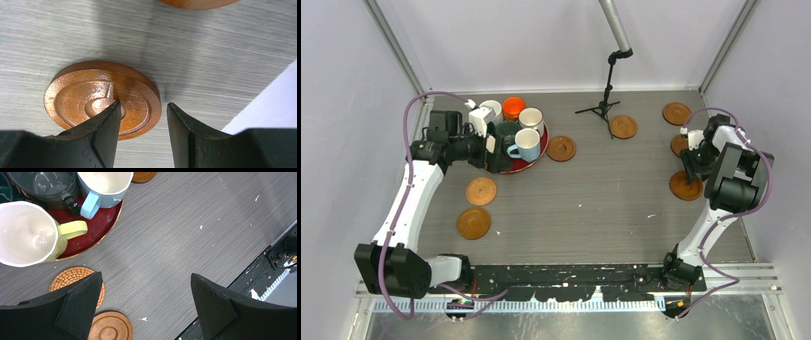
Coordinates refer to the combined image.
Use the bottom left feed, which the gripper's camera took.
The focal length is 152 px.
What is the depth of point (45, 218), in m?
0.23
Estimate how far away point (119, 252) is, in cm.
34.4
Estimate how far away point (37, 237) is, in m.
0.28
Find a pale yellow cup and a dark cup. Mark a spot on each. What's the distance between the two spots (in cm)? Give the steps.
Pale yellow cup: at (28, 233), depth ≈ 26.3 cm
Dark cup: at (49, 186), depth ≈ 29.1 cm
Gap across the image ≈ 9.8 cm
Depth gap = 29.1 - 26.3 = 2.8 cm
Straight-line distance = √(gap across the image² + depth gap²) = √(9.8² + 2.8²) = 10.2 cm
